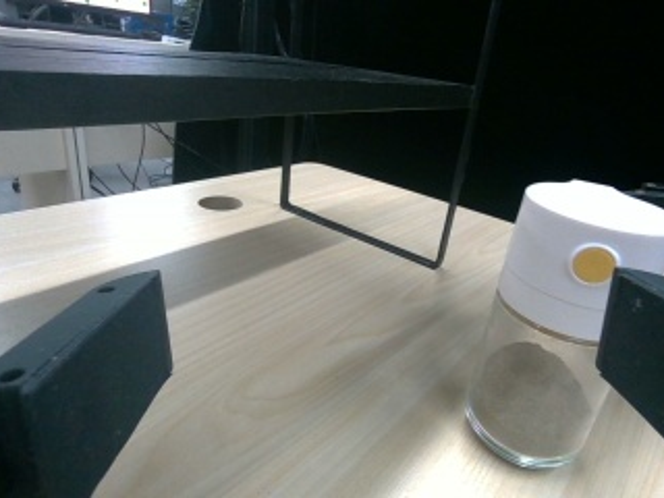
The depth of the spot at pixel (492, 92) is 109.6 centimetres.
Of the spot at pixel (488, 422) and the spot at pixel (420, 30), the one nearer the lens is the spot at pixel (488, 422).
The spot at pixel (391, 123) is at a depth of 123.4 centimetres.
From where the picture was taken, the spot at pixel (600, 111) is about 95.5 centimetres away.
In this image, the depth of the spot at pixel (501, 430) is roughly 22.4 centimetres.
